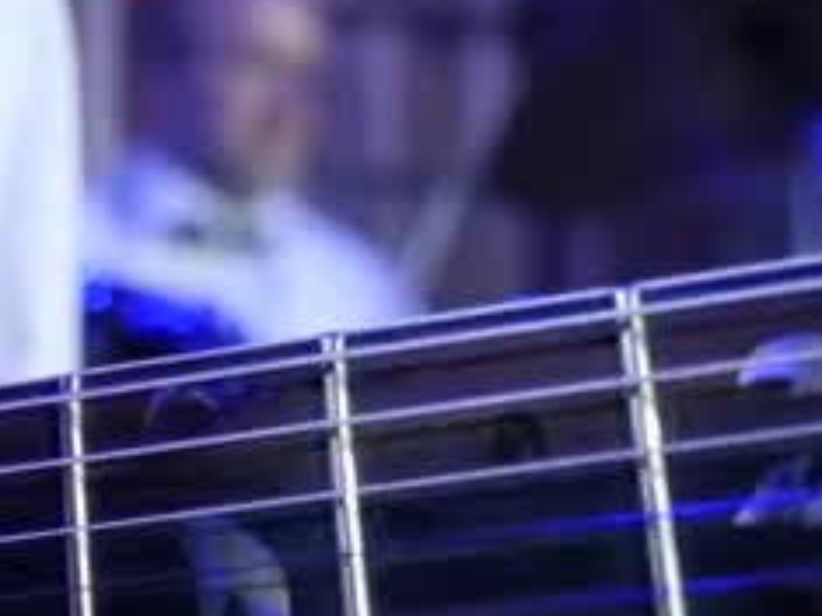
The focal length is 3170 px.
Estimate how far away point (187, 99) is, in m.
3.96
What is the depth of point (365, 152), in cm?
427.8
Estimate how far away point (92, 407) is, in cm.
182.3
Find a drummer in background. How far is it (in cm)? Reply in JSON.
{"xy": [232, 169], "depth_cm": 392.7}
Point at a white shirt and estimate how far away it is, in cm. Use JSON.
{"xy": [236, 253], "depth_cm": 376.3}
